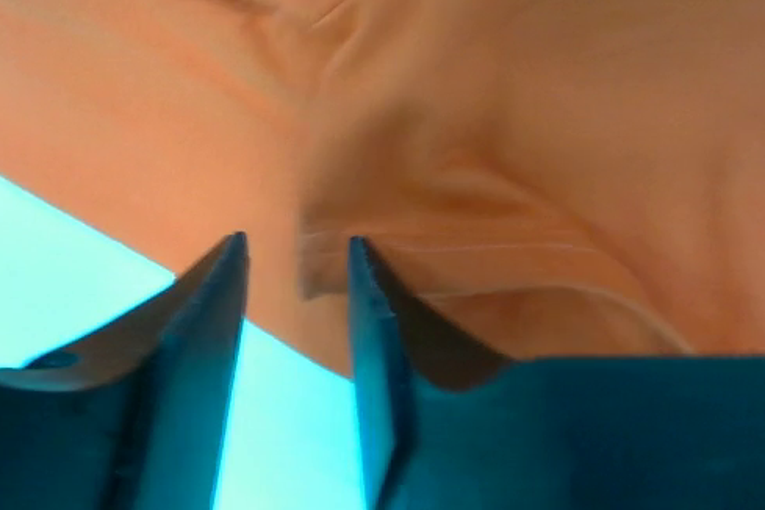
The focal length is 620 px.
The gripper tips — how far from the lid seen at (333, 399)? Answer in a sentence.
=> This photo doesn't show any lid.
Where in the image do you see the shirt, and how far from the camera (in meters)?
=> (479, 32), 0.146 metres
